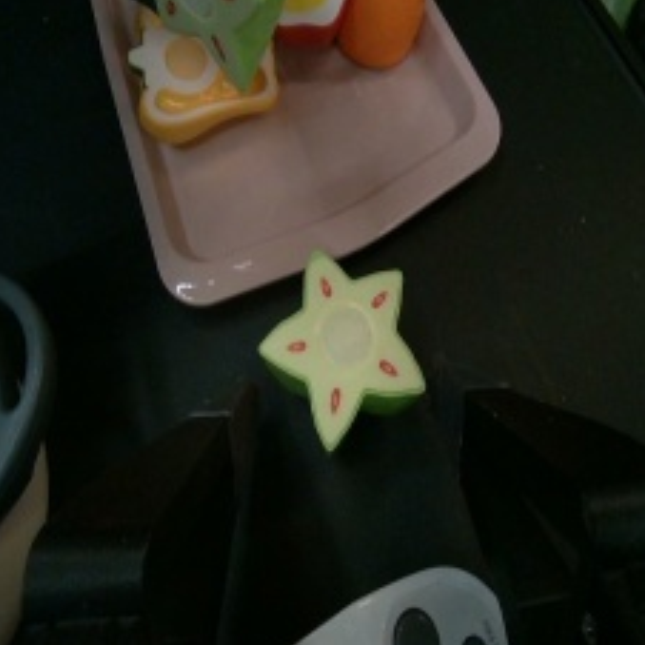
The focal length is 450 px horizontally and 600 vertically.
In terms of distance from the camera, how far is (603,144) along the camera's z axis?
200 mm

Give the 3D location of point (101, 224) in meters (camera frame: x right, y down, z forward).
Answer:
(-0.094, -0.031, 0.192)

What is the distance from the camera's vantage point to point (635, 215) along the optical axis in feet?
0.619

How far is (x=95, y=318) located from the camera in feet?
0.588

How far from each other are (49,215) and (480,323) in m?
0.184

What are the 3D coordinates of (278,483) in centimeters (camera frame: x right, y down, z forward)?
(-1.6, 4.3, 15.9)

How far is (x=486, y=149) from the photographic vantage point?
0.627 ft

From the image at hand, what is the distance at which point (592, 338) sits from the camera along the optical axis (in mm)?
173

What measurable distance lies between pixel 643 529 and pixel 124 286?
17.7 cm

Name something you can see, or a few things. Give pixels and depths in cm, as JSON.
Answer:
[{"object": "orange toy", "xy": [383, 1], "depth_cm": 19.4}, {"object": "black tabletop", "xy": [583, 263], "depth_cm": 18.2}, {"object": "pink tray", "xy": [312, 192], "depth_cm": 19.4}, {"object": "toy fried egg", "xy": [181, 69], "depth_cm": 18.5}]

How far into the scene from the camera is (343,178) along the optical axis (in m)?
0.196

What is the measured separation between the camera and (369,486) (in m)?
0.158

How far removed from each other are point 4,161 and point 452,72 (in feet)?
0.677

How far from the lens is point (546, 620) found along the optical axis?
0.324 feet

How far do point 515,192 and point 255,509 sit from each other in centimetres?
14.6

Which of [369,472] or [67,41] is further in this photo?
[67,41]
